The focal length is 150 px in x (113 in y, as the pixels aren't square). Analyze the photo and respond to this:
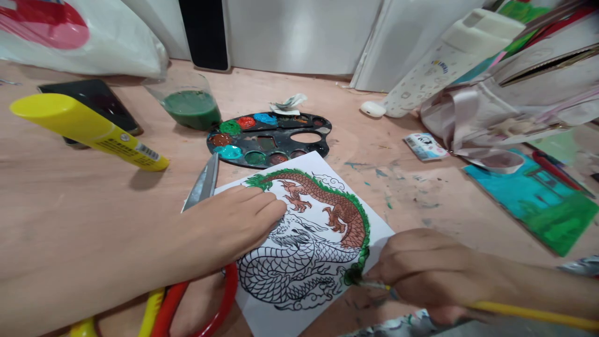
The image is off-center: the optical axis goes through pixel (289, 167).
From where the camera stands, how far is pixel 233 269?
148 millimetres

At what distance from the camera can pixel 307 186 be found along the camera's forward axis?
0.695ft

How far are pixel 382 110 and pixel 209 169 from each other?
0.376m

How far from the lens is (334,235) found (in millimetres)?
184

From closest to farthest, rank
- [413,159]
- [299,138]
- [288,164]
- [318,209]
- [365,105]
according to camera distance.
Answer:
[318,209]
[288,164]
[299,138]
[413,159]
[365,105]

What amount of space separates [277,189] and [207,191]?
0.282 ft

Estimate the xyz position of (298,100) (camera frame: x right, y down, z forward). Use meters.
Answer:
(0.016, -0.162, 0.268)

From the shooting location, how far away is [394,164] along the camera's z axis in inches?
10.63

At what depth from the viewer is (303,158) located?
0.229 metres

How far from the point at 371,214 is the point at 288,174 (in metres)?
0.138

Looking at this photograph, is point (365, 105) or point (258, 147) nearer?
point (258, 147)

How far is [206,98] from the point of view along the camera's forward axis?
0.610ft

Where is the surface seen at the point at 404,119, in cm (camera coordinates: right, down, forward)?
(27.5, -15.4, 35.5)

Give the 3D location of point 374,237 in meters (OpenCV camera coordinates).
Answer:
(0.108, 0.119, 0.190)

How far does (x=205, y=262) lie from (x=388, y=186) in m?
0.266

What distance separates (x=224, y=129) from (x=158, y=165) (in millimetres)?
109

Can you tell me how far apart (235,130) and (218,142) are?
39 millimetres

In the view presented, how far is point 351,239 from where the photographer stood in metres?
0.186

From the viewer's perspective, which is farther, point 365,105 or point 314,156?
point 365,105

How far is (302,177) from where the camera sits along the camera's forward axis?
0.711ft

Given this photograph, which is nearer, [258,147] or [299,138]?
[258,147]

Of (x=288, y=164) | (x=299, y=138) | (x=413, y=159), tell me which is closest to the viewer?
(x=288, y=164)

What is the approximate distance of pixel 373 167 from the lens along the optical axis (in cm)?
25.6
